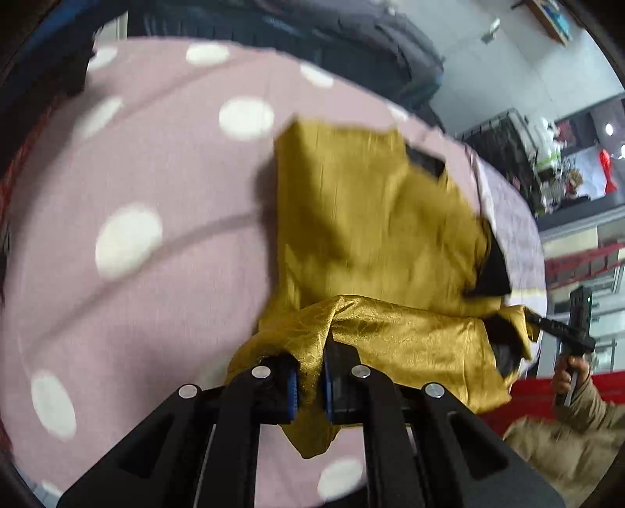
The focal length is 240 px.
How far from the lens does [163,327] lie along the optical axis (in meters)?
0.169

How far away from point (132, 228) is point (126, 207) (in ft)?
0.077

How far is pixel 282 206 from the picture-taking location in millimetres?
195

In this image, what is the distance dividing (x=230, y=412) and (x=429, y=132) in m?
0.631

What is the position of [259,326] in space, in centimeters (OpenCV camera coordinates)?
(-4.5, 5.4, 20.3)

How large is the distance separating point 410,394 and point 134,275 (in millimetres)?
215

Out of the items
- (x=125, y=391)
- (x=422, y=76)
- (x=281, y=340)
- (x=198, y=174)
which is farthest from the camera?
(x=422, y=76)

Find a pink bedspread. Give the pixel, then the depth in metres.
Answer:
(156, 195), 0.190 metres

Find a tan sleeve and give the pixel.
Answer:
(578, 426)

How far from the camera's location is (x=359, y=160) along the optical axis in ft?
0.616

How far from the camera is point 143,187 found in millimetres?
184

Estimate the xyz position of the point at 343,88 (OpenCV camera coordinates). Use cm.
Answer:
(6.0, -33.3, 36.1)

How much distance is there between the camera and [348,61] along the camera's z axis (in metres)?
0.618

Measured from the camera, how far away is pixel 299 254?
18.5 cm

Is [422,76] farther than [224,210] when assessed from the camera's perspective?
Yes

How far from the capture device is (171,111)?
20.8cm

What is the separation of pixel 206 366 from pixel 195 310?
0.161ft

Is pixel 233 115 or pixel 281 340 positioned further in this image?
pixel 233 115

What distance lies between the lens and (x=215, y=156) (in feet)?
0.735
